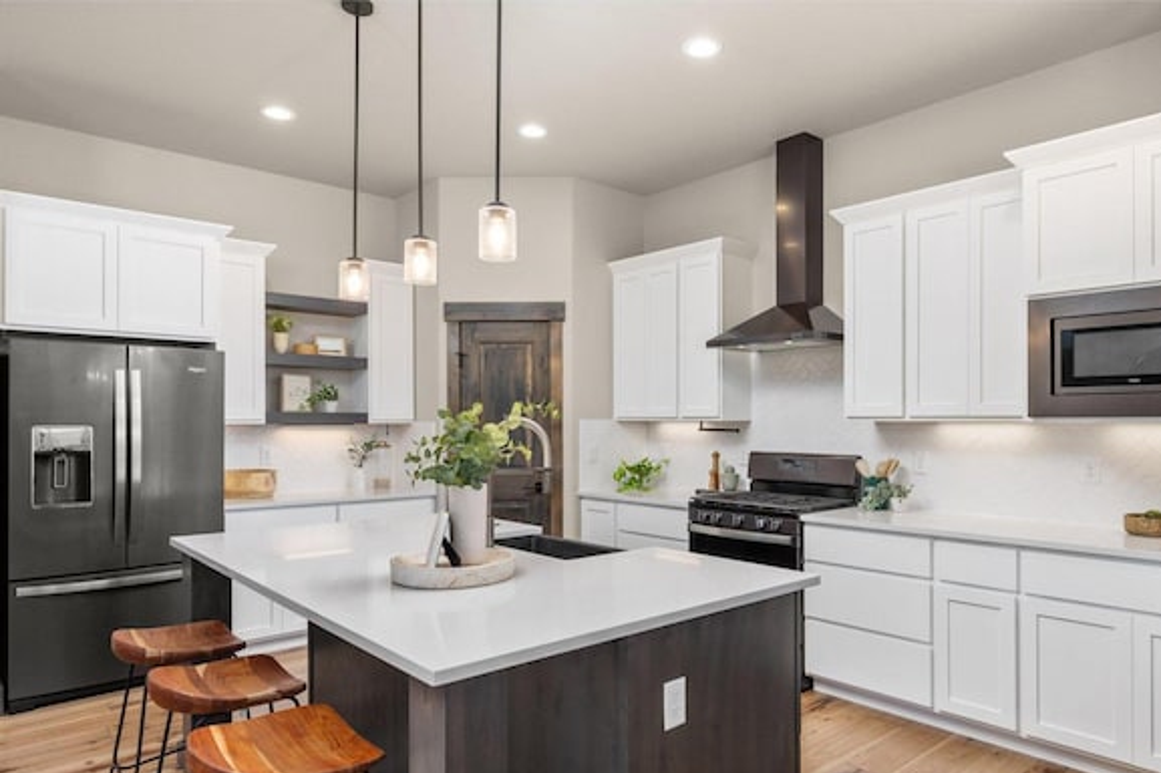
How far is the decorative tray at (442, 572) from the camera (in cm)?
219.3
